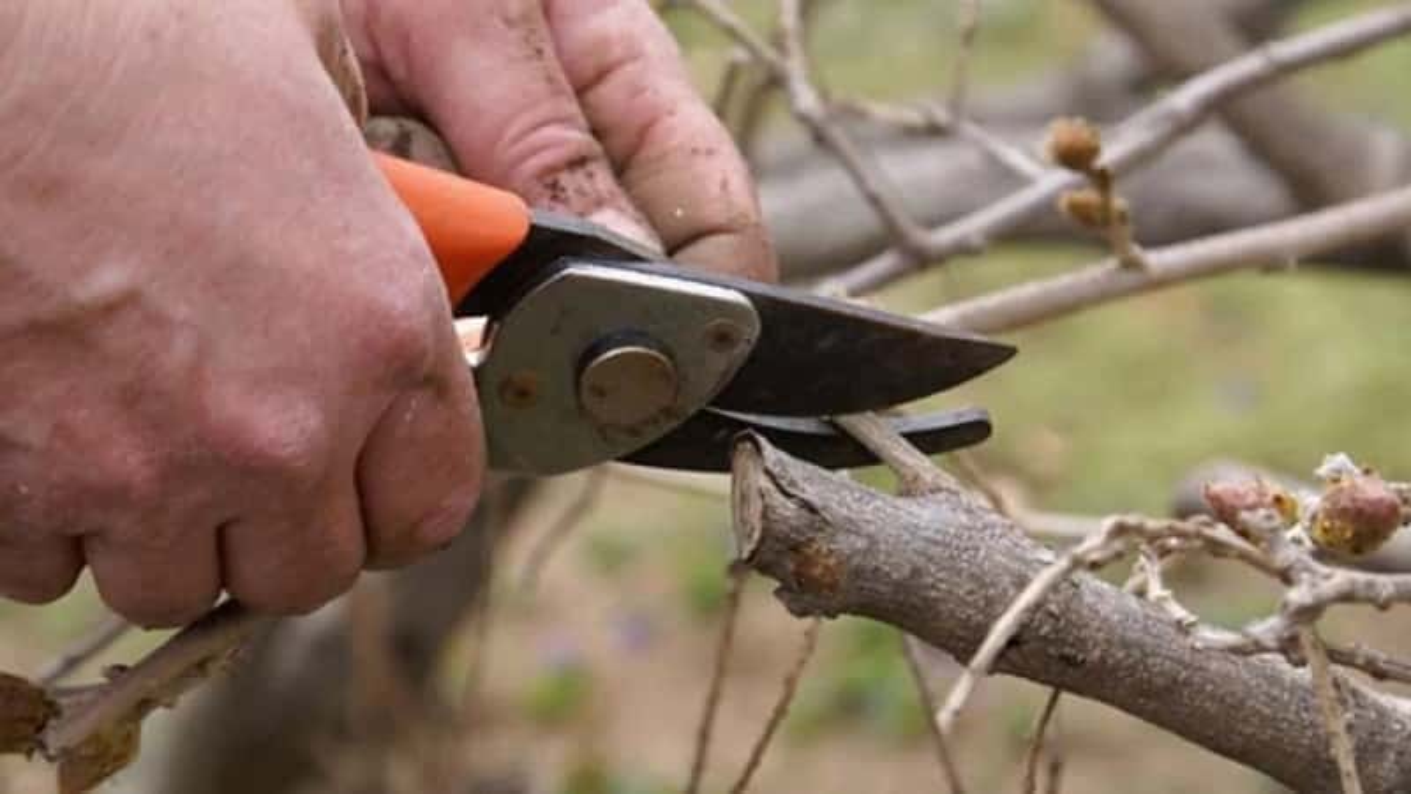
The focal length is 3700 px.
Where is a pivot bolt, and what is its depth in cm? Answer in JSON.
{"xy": [628, 385], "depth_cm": 64.3}
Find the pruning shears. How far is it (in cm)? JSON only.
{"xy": [665, 344], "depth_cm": 63.7}
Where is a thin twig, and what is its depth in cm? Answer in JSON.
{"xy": [157, 676], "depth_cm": 60.0}
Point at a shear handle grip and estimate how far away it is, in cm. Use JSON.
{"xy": [459, 221], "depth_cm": 63.0}
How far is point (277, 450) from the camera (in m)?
0.59
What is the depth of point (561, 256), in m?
0.64
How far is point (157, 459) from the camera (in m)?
0.59
